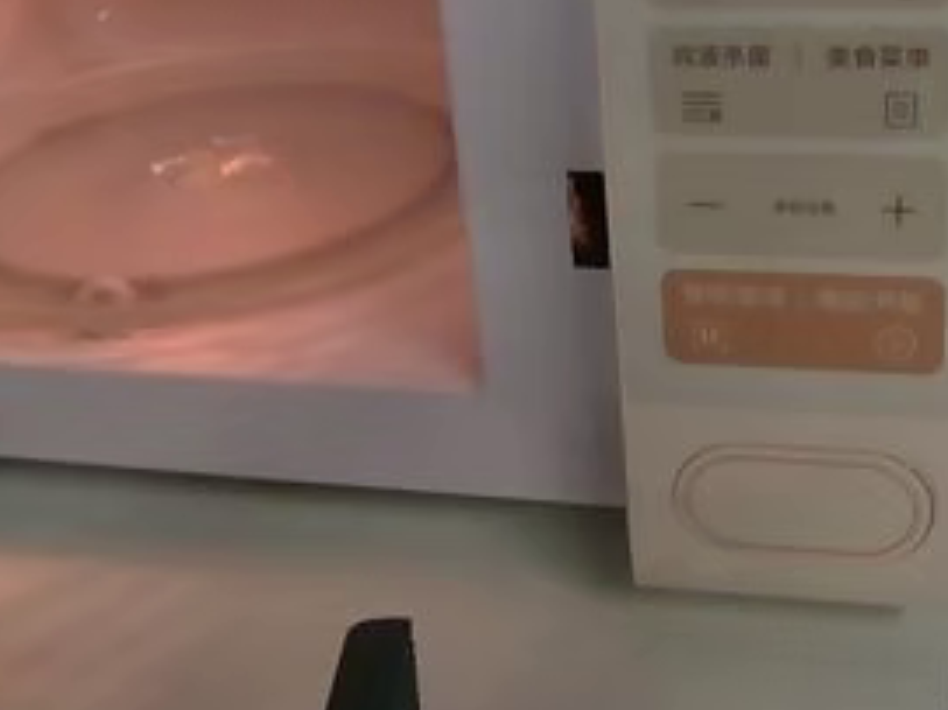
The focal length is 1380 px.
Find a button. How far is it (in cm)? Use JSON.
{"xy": [802, 498], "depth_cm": 30.7}
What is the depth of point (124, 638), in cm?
33.9
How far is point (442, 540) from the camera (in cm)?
36.7
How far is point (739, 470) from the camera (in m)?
0.307
